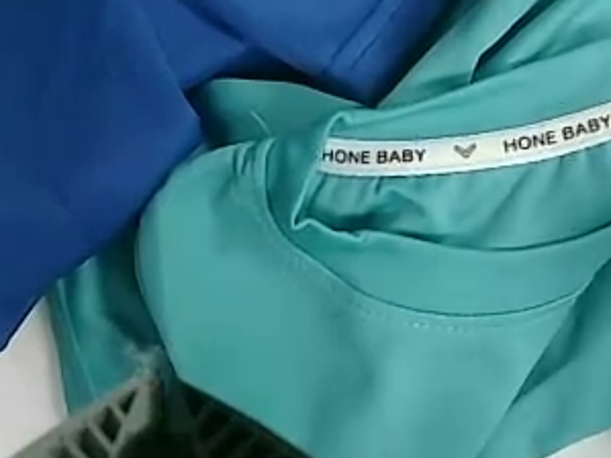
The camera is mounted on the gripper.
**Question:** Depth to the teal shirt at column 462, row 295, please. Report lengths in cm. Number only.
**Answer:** 25.3

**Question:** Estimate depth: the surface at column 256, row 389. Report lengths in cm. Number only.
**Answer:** 26.6

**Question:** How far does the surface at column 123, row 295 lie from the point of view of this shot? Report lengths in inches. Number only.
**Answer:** 11.7

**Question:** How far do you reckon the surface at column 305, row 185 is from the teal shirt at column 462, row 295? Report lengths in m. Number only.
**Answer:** 0.052

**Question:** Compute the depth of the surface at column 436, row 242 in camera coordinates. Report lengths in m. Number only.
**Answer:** 0.252

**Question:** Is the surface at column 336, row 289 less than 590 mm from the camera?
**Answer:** Yes

